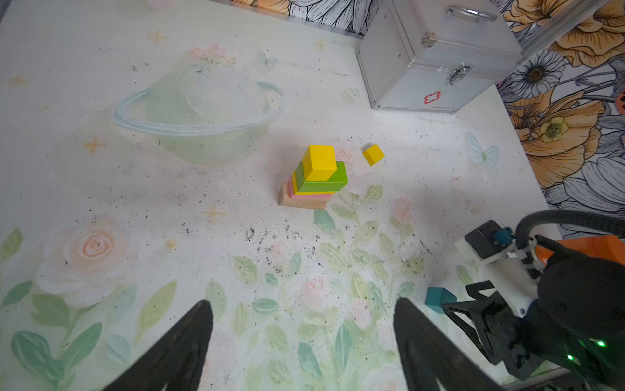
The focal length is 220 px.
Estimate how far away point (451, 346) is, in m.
0.07
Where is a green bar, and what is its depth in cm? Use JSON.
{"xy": [333, 185], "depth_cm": 28.3}
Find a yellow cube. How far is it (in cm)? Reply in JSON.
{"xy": [320, 162], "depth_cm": 24.5}
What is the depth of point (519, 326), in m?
0.24
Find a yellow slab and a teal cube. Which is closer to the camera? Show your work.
Yellow slab: pixel (294, 180), depth ≈ 30.5 cm
Teal cube: pixel (437, 296), depth ≈ 36.3 cm
Depths: 30.5 < 36.3
Closer: yellow slab
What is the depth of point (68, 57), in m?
0.34
